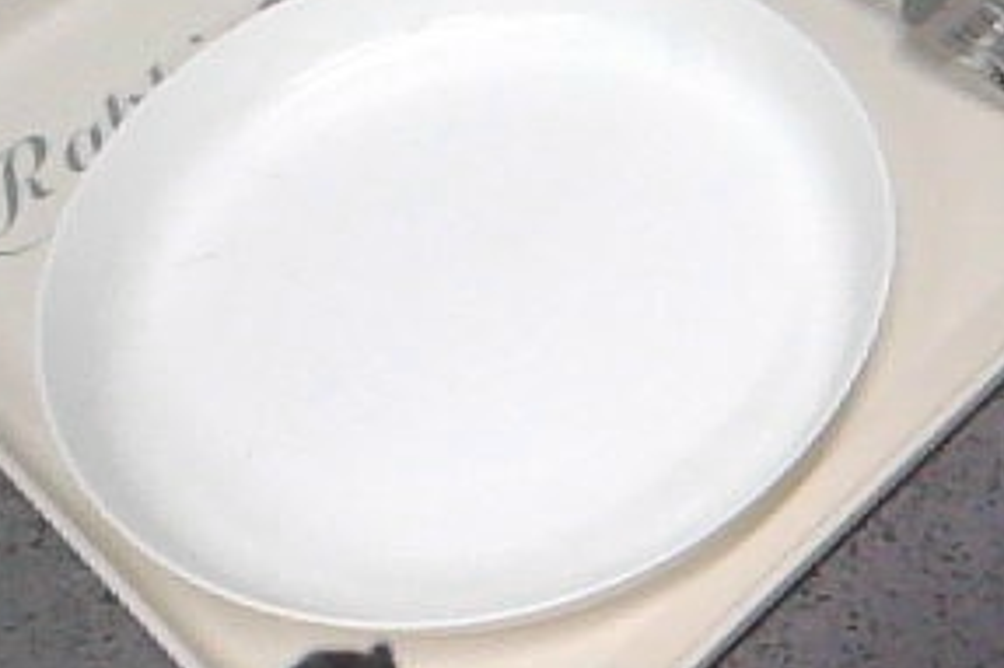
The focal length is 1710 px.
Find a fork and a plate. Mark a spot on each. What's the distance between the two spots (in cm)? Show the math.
Fork: at (963, 19), depth ≈ 39.7 cm
Plate: at (467, 285), depth ≈ 38.0 cm
Offset in the image plane ≈ 12.9 cm
Depth offset = 39.7 − 38.0 = 1.7 cm
Straight-line distance = √(offset in the image plane² + depth offset²) = √(12.9² + 1.7²) = 13.0 cm
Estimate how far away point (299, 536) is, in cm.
34.6
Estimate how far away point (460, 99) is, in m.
0.413
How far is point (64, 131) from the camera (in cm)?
42.4
